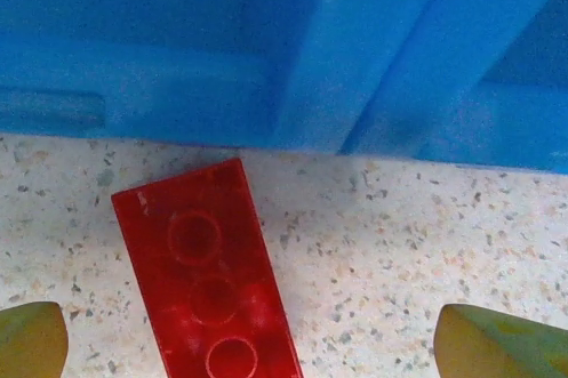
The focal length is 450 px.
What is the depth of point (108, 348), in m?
0.126
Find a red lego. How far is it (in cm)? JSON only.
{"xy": [210, 297], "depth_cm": 10.8}
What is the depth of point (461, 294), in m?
0.138
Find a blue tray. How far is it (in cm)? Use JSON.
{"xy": [105, 74], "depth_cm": 7.0}
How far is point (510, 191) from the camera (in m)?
0.139
